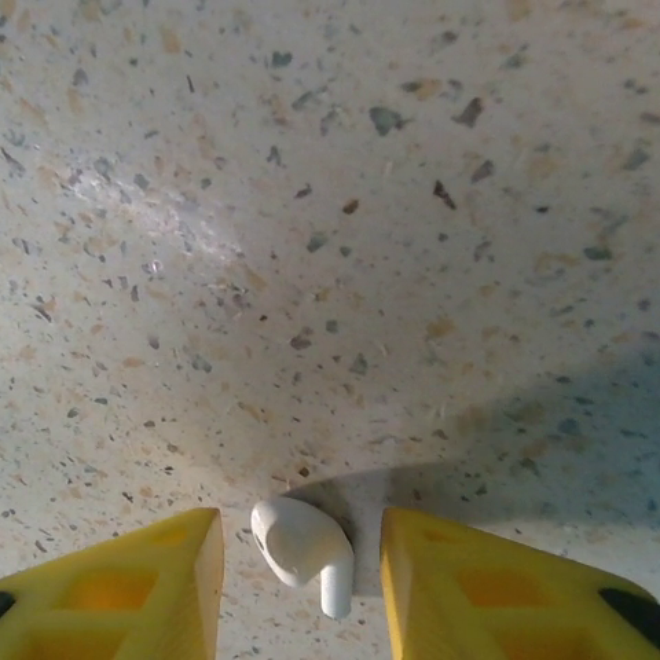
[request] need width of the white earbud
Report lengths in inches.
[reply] 0.5in.
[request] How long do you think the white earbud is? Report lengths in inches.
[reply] 1.0in.
